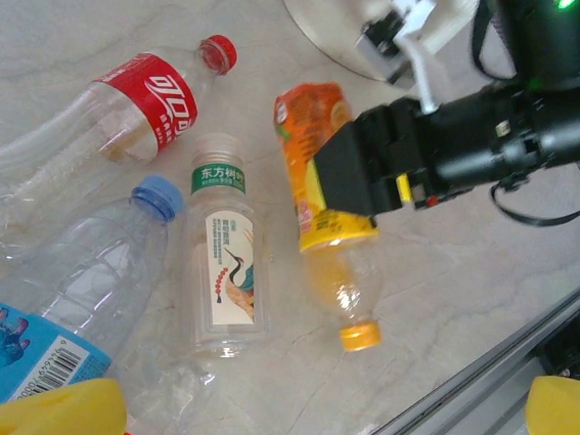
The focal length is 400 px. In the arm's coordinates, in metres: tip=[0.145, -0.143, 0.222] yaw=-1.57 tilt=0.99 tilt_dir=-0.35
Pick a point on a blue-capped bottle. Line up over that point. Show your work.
Blue-capped bottle: pixel (93, 288)
Going straight down, the gripper lands at: (187, 423)
Gap right in the image ≈ -0.062 m
Gap up in the image ≈ 0.068 m
Image right, in the arm's axes = (cos(yaw), sin(yaw)) = (cos(-1.57), sin(-1.57)) = (0.001, -1.000)
Image up, in the arm's axes = (-sin(yaw), cos(yaw)) = (1.000, 0.001)
Move = gap right · image right + gap up · image up = -0.062 · (0.001, -1.000) + 0.068 · (1.000, 0.001) = (0.068, 0.062) m
Goal = tip + move = (0.145, -0.143) + (0.068, 0.062) = (0.213, -0.081) m
Length of the move = √(0.068² + 0.062²) = 0.092 m
Lined up before moving (within 0.02 m)? 0.092 ≥ 0.02, so no
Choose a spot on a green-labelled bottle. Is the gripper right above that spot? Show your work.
Green-labelled bottle: pixel (223, 257)
Going straight down, the gripper lands at: (187, 423)
Gap right in the image ≈ 0.006 m
Gap up in the image ≈ 0.097 m
Image right, in the arm's axes = (cos(yaw), sin(yaw)) = (cos(-1.57), sin(-1.57)) = (0.001, -1.000)
Image up, in the arm's axes = (-sin(yaw), cos(yaw)) = (1.000, 0.001)
Move = gap right · image right + gap up · image up = 0.006 · (0.001, -1.000) + 0.097 · (1.000, 0.001) = (0.097, -0.006) m
Goal = tip + move = (0.145, -0.143) + (0.097, -0.006) = (0.242, -0.149) m
Length of the move = √(0.097² + (-0.006)²) = 0.097 m
Lined up (within 0.02 m)? 0.097 ≥ 0.02, so no
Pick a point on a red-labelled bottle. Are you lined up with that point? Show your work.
Red-labelled bottle: pixel (134, 102)
Going straight down, the gripper lands at: (187, 423)
Gap right in the image ≈ -0.065 m
Gap up in the image ≈ 0.193 m
Image right, in the arm's axes = (cos(yaw), sin(yaw)) = (cos(-1.57), sin(-1.57)) = (0.001, -1.000)
Image up, in the arm's axes = (-sin(yaw), cos(yaw)) = (1.000, 0.001)
Move = gap right · image right + gap up · image up = -0.065 · (0.001, -1.000) + 0.193 · (1.000, 0.001) = (0.193, 0.065) m
Goal = tip + move = (0.145, -0.143) + (0.193, 0.065) = (0.338, -0.078) m
Length of the move = √(0.193² + 0.065²) = 0.204 m
Lined up (within 0.02 m)? 0.204 ≥ 0.02, so no
